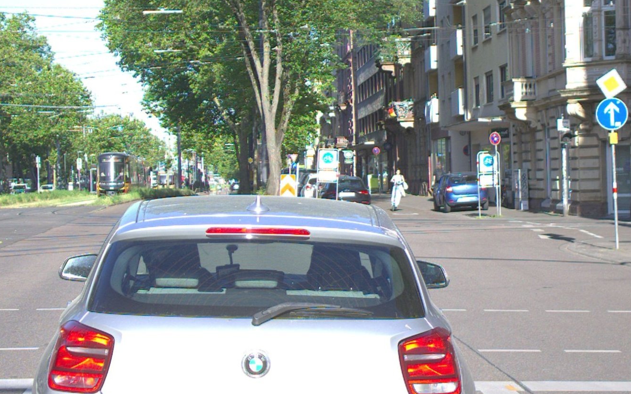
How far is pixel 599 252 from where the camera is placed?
3075 cm

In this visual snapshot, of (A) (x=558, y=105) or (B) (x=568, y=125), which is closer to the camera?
(B) (x=568, y=125)

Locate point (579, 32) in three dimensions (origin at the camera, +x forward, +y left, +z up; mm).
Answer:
(54183, -8733, 5411)

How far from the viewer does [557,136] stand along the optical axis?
58.5 m

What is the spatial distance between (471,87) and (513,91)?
12263 mm

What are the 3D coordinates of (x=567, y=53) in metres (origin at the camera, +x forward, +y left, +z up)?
(55.61, -8.54, 4.86)

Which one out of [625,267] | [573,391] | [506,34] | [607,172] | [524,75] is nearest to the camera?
[573,391]

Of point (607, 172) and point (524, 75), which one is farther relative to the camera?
point (524, 75)

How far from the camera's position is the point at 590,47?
167 ft

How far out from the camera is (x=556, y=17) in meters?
58.0

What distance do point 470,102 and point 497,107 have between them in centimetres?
545

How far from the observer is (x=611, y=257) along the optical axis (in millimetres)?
29336

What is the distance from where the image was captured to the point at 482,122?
226 ft

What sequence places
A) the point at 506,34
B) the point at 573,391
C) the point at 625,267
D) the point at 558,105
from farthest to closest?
the point at 506,34
the point at 558,105
the point at 625,267
the point at 573,391

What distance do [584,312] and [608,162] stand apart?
3420 centimetres

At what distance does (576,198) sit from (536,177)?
589 centimetres

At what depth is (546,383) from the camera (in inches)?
473

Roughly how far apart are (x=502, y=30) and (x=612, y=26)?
21.1 meters

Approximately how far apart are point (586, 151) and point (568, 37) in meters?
4.89

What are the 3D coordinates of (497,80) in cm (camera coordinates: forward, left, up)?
(7196, -799, 507)

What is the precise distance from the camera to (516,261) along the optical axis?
1094 inches

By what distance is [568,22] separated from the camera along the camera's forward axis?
55.3 meters
